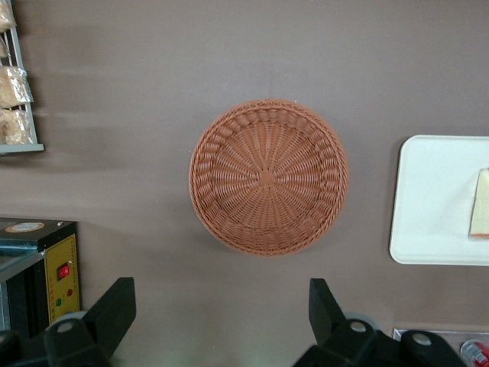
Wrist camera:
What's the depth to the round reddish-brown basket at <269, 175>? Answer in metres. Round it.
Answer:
0.58 metres.
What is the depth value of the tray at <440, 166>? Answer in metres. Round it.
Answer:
0.59 metres.
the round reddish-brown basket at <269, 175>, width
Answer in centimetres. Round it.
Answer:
29 centimetres.
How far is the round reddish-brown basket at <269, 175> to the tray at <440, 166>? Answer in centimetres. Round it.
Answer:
34 centimetres.
